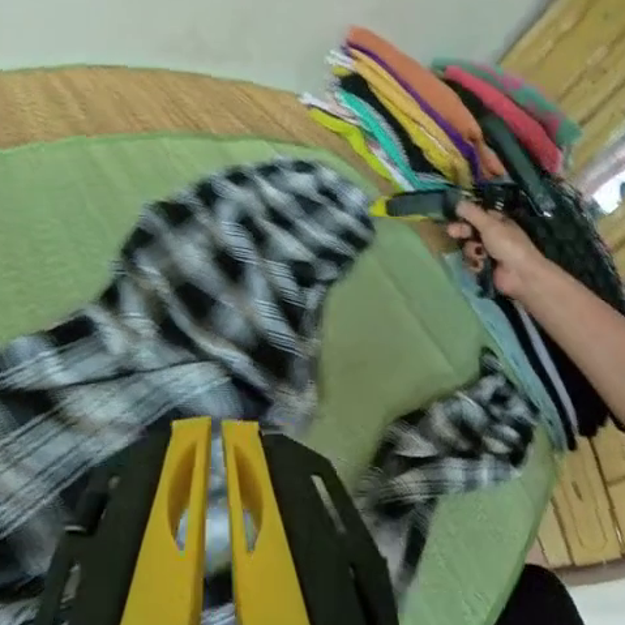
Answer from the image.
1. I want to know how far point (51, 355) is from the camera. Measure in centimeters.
~21.3 centimeters.
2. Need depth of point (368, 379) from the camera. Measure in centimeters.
~36.6 centimeters.
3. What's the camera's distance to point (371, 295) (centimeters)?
~44.9 centimeters.
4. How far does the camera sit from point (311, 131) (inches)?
~27.7 inches.
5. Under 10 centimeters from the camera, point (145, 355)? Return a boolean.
False
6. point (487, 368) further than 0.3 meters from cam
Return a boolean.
True
